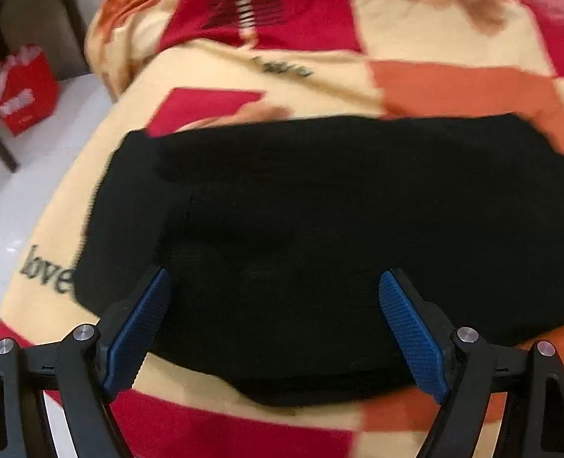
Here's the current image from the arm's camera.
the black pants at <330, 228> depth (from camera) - 13.7 centimetres
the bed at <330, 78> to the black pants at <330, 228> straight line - 15.0 centimetres
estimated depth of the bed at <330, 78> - 22.5 centimetres
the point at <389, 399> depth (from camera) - 11.8 centimetres
